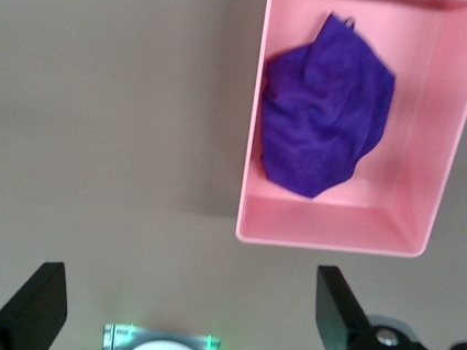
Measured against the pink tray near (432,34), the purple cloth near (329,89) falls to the left in the image.
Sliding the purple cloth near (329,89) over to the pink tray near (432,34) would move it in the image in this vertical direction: up.
